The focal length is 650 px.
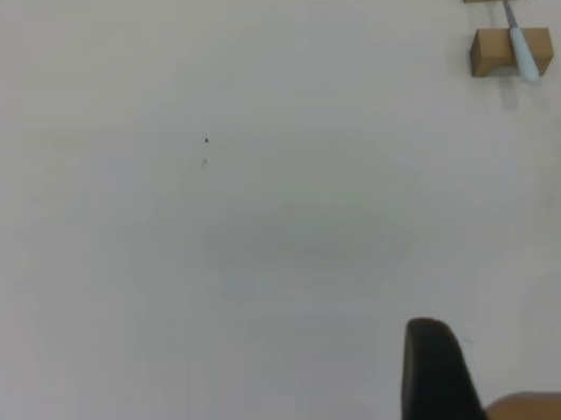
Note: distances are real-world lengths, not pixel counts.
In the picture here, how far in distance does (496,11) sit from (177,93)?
0.979 feet

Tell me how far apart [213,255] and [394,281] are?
0.455 feet

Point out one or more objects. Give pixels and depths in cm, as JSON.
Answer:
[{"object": "spoon", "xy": [523, 43], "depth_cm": 53.4}]

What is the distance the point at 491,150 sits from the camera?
0.527 meters

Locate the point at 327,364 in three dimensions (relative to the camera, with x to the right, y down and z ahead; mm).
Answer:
(33, 109, 456)

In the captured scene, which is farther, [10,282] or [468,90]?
[468,90]

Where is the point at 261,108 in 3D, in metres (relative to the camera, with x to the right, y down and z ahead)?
(-0.016, -0.087, 0.562)

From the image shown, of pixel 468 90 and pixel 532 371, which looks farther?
pixel 468 90

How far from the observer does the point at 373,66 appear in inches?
22.66

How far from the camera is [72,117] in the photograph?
1.873ft

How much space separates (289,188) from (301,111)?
0.077 metres

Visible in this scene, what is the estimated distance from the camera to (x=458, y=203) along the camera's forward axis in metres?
0.507

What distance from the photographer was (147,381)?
0.461 meters

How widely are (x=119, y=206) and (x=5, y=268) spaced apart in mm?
95

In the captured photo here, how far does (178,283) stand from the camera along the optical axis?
493mm

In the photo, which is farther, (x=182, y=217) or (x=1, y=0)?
(x=1, y=0)

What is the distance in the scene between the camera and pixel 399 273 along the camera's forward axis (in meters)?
0.483

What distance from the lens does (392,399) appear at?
0.442m
